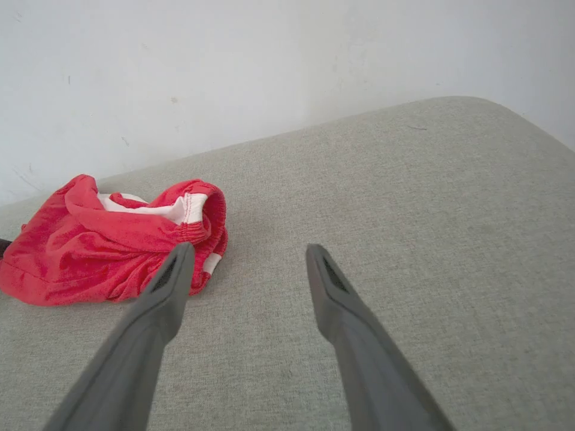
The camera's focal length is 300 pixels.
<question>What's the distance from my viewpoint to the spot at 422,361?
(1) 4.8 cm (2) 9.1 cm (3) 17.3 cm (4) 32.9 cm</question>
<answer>(3)</answer>
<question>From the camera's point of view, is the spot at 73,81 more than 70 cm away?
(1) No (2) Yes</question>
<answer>(1)</answer>
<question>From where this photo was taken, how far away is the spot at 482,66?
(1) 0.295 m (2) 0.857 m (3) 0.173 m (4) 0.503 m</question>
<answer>(4)</answer>
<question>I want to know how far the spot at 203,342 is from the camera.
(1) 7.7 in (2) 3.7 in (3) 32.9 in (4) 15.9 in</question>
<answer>(1)</answer>
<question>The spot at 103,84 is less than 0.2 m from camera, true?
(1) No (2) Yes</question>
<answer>(1)</answer>
